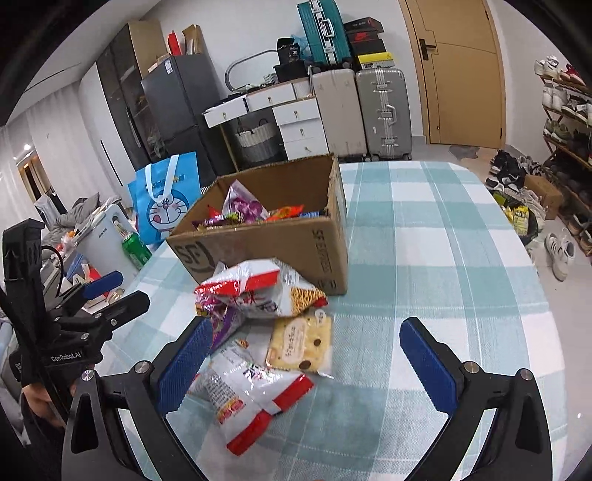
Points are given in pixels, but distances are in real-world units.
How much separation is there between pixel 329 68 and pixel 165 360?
6.081ft

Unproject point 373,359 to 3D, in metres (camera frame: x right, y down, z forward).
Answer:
(0.060, 0.092, 0.183)

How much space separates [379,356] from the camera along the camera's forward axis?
0.603 feet

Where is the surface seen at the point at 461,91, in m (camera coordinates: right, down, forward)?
(1.462, -1.557, 1.322)

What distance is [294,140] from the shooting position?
1.69 m

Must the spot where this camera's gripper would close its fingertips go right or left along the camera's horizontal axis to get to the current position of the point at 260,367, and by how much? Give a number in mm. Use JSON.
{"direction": "left", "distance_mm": 36}

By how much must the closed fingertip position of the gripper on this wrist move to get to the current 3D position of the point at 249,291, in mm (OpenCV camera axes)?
(-46, -10, 45)

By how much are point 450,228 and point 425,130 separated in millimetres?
2108

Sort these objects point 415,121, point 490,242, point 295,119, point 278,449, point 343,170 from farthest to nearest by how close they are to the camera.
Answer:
point 415,121, point 295,119, point 343,170, point 490,242, point 278,449

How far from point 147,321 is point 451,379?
38.5cm

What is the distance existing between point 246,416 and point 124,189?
3702mm

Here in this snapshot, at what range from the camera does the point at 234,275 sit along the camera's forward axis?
186 millimetres

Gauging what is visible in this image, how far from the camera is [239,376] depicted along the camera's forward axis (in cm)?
14.7

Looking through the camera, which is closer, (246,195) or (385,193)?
(246,195)

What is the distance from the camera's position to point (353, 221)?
34.3 cm

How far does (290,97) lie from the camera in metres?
1.42

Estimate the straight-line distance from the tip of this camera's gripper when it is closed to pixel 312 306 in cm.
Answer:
9.8

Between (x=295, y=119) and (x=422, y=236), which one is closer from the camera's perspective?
(x=422, y=236)

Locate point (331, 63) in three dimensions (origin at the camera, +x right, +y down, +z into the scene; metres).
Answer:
(0.180, -1.405, 1.195)

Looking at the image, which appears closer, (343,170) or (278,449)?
(278,449)

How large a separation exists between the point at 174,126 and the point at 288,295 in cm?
236.7

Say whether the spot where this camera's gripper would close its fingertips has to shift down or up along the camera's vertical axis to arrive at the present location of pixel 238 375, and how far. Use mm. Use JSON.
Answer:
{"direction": "down", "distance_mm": 52}

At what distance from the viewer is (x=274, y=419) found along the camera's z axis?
6.28 inches

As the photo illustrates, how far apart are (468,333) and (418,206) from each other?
0.754 ft

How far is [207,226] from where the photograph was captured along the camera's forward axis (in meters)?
0.23

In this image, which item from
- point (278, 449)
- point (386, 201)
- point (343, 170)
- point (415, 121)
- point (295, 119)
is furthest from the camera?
point (415, 121)

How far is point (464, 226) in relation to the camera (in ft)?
0.89
